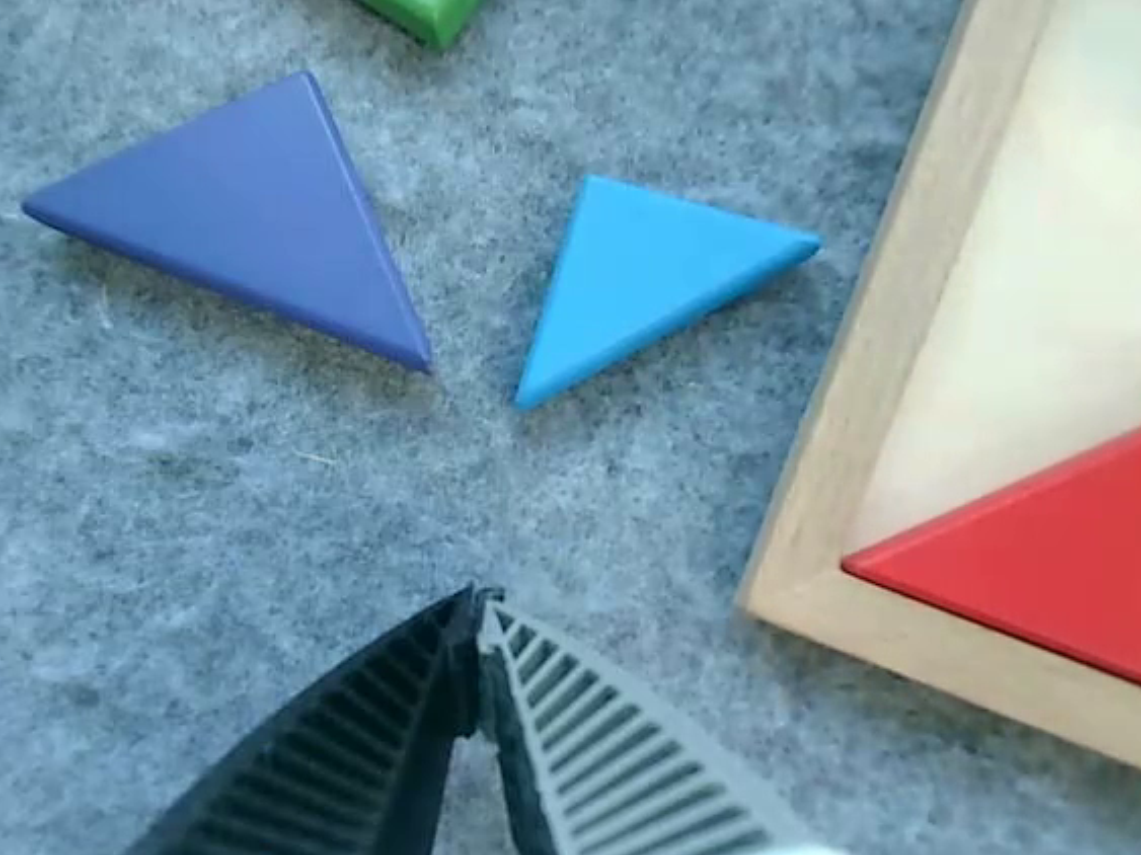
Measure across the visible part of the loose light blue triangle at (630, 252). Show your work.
True size ~ 2.4 cm
Edge pixels: (591, 176), (672, 331)
Size in pixels = sqrt((672 - 591)**2 + (331 - 176)**2) = 175 px
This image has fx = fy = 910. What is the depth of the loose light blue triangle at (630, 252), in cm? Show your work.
Depth = focal length * true size / size in pixels = 910 * 2.4 / 175 = 12.5 cm
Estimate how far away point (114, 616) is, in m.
0.136
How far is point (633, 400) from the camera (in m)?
0.134
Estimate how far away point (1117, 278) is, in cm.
12.8
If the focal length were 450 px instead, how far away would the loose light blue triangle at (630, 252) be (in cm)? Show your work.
Depth = focal length * true size / size in pixels = 450 * 2.4 / 175 = 6.2 cm
